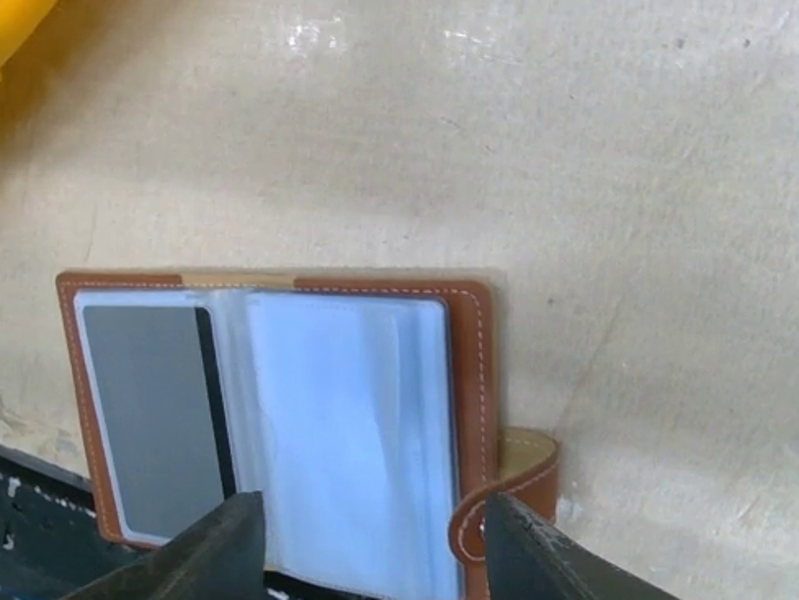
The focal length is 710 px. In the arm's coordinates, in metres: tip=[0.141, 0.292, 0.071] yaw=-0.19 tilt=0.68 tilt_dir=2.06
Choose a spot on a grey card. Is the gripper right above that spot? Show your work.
Grey card: pixel (151, 422)
Going straight down, the gripper lands at: (460, 436)
Offset right in the picture ≈ -0.111 m
Offset up in the picture ≈ -0.013 m
Picture right, in the arm's axes = (cos(yaw), sin(yaw)) = (cos(-0.19), sin(-0.19)) = (0.982, -0.189)
Picture up, in the arm's axes = (-sin(yaw), cos(yaw)) = (0.189, 0.982)
Move = offset right × picture right + offset up × picture up = -0.111 × (0.982, -0.189) + (-0.013) × (0.189, 0.982) = (-0.111, 0.008) m
Target = tip + move = (0.141, 0.292) + (-0.111, 0.008) = (0.030, 0.300) m
Length of the move = √((-0.111)² + 0.008²) = 0.111 m
Lined up (within 0.02 m)? 0.111 ≥ 0.02, so no
